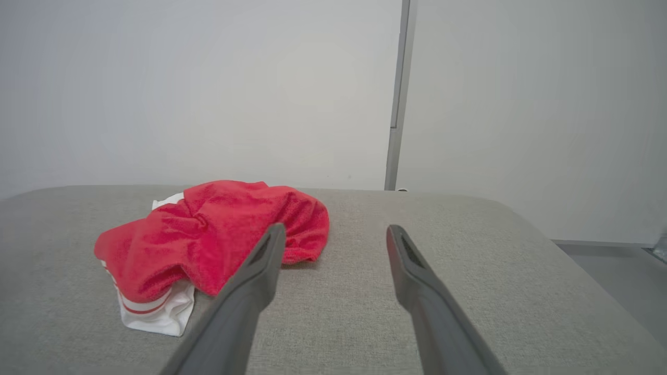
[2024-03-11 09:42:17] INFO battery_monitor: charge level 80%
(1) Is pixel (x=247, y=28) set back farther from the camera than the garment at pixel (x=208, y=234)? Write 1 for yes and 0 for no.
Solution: 1
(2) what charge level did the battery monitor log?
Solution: the battery monitor logged a charge level of 80%.
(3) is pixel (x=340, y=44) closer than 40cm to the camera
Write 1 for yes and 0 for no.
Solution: 0
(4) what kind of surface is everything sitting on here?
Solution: it's a flat grey surface with a speckled, fabric-like texture.
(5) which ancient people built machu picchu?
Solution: the inca
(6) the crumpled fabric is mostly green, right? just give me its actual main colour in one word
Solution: red
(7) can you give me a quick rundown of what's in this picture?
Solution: a crumpled piece of red fabric with some white parts is lying on the left side of a grey surface. two dark gripper fingers reach in from the bottom, and there are plain pale panels behind.
